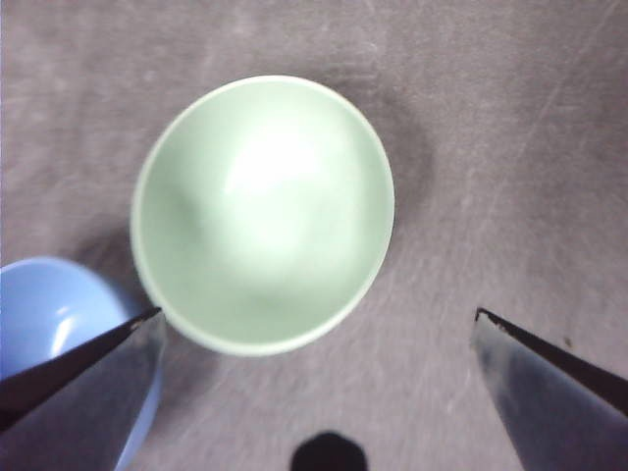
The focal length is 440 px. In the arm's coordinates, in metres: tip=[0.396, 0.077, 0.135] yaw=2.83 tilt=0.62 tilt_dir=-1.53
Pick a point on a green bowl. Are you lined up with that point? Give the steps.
Green bowl: at (262, 213)
Where the gripper would land if lowered straight down: (372, 323)
Offset right in the image ≈ -0.065 m
Offset up in the image ≈ 0.066 m
Image right, in the arm's axes = (cos(yaw), sin(yaw)) = (cos(2.83), sin(2.83)) = (-0.952, 0.307)
Image up, in the arm's axes = (-sin(yaw), cos(yaw)) = (-0.307, -0.952)
Move = offset right × image right + offset up × image up = -0.065 × (-0.952, 0.307) + 0.066 × (-0.307, -0.952) = (0.042, -0.083) m
New position = tip + move = (0.396, 0.077) + (0.042, -0.083) = (0.438, -0.006) m
Distance to move = √(0.042² + (-0.083)²) = 0.093 m
Lined up (within 0.02 m)? 0.093 ≥ 0.02, so no
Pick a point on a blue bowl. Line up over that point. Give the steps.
Blue bowl: at (55, 299)
Where the gripper would land if lowered straight down: (372, 323)
Offset right in the image ≈ -0.200 m
Offset up in the image ≈ 0.013 m
Image right, in the arm's axes = (cos(yaw), sin(yaw)) = (cos(2.83), sin(2.83)) = (-0.952, 0.307)
Image up, in the arm's axes = (-sin(yaw), cos(yaw)) = (-0.307, -0.952)
Move = offset right × image right + offset up × image up = -0.200 × (-0.952, 0.307) + 0.013 × (-0.307, -0.952) = (0.186, -0.074) m
New position = tip + move = (0.396, 0.077) + (0.186, -0.074) = (0.582, 0.003) m
Distance to move = √(0.186² + (-0.074)²) = 0.200 m
Already lined up (within 0.02 m)? 0.200 ≥ 0.02, so no
